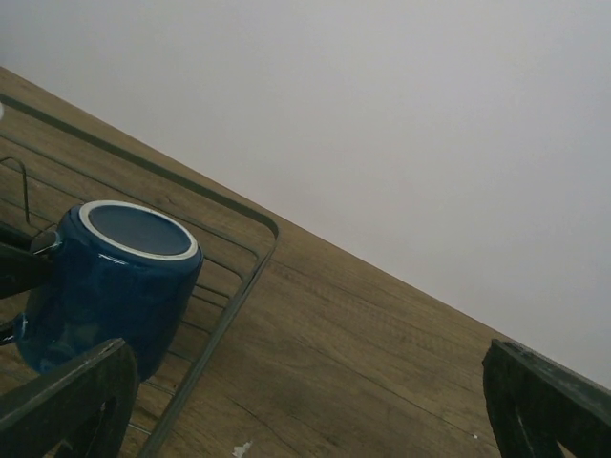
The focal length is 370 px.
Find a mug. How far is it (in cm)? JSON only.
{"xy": [126, 264], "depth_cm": 19.1}
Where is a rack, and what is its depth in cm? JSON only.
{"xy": [48, 176], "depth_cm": 43.4}
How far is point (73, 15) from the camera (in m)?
0.483
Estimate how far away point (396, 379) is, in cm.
37.7
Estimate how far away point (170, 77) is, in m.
0.477
